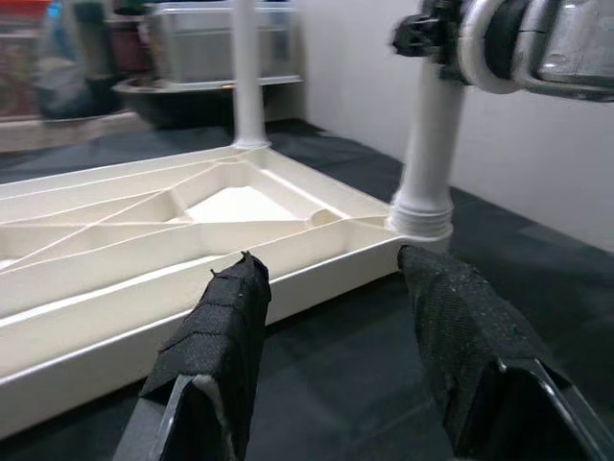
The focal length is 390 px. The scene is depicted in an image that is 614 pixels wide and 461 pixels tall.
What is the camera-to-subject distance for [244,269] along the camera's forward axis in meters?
0.09

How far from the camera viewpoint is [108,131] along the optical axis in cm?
100.0

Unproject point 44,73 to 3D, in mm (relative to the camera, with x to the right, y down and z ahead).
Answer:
(-633, -371, 926)

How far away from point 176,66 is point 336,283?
67.6cm

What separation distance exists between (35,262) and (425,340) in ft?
1.04

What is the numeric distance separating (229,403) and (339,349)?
0.20 meters

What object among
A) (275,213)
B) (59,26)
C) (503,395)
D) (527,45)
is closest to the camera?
(503,395)

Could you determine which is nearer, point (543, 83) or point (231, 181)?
point (543, 83)

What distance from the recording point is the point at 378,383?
0.23 meters

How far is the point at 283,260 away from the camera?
0.32m

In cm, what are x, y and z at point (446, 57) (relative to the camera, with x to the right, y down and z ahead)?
(9.5, -12.1, 27.3)

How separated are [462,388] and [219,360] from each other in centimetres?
4.2

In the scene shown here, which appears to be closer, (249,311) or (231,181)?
(249,311)

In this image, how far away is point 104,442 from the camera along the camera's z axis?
0.20 metres

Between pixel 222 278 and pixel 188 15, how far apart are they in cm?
80.2

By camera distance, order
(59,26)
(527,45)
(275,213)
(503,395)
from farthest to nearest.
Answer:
(59,26)
(275,213)
(527,45)
(503,395)

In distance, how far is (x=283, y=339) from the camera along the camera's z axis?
26.3 centimetres

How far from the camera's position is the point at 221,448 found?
0.218 feet

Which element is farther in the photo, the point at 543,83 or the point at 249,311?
the point at 543,83

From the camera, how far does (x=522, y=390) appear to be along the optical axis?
60 mm

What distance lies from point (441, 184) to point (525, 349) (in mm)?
288

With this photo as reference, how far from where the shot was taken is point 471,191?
0.55 metres

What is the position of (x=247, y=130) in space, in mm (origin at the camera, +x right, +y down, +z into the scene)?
(-96, -152, 597)
